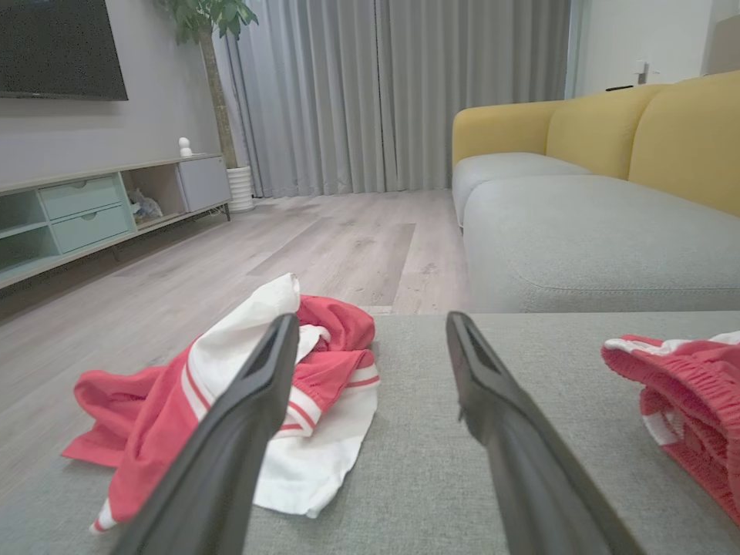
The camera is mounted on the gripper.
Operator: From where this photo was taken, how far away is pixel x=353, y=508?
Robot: 21 cm
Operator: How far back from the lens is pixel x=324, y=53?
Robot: 338 cm
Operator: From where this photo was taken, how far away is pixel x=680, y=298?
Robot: 54 cm
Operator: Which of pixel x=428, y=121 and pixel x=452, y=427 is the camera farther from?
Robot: pixel x=428, y=121
